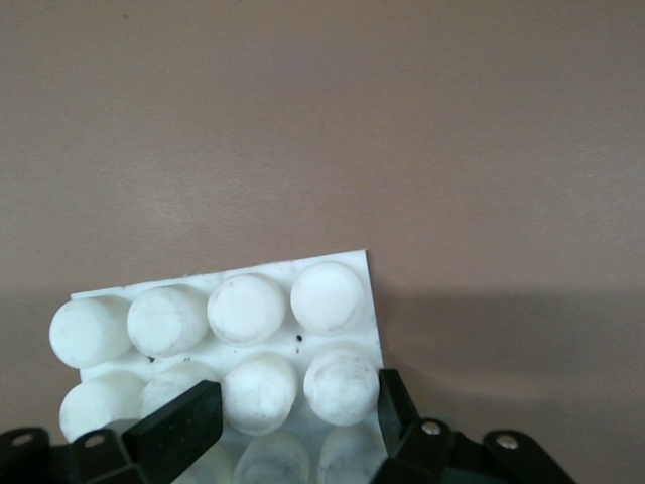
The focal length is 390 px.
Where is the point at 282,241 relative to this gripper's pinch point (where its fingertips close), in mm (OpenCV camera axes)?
(-7, -61, 1)

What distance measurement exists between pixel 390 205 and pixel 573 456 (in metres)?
0.12

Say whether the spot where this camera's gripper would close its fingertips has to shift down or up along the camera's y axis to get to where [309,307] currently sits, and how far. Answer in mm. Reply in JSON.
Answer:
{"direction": "up", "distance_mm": 36}

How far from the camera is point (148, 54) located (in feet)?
0.57

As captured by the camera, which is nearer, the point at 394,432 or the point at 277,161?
the point at 394,432

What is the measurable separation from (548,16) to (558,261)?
0.10 metres

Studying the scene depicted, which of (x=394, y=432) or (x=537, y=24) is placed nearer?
(x=394, y=432)

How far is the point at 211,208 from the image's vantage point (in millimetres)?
168

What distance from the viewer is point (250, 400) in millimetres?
143

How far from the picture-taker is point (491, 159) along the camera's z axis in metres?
0.16

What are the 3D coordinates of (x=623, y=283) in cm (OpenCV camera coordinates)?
(11.6, 1.6, 15.1)

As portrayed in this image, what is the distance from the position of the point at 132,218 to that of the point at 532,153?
0.17 m

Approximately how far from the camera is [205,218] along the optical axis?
16.8 centimetres

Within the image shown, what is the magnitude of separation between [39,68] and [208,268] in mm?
123

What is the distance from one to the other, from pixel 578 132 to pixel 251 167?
0.14 m

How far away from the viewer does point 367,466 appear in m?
0.14

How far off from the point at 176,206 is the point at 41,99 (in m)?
0.08

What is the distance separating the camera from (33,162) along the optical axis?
0.580 feet

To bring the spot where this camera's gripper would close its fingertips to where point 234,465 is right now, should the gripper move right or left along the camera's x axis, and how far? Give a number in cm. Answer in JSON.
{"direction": "left", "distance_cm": 2.5}

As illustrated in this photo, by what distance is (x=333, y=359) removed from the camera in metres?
0.14

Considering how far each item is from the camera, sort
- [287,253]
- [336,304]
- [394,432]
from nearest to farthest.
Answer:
[394,432] < [336,304] < [287,253]

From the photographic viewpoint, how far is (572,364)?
15.1 centimetres

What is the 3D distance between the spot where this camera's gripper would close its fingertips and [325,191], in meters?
0.08

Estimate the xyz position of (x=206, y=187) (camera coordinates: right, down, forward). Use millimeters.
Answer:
(-52, -24, 169)

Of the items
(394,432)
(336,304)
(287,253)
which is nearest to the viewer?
(394,432)

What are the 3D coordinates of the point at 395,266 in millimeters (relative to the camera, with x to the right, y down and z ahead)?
(29, 9, 159)
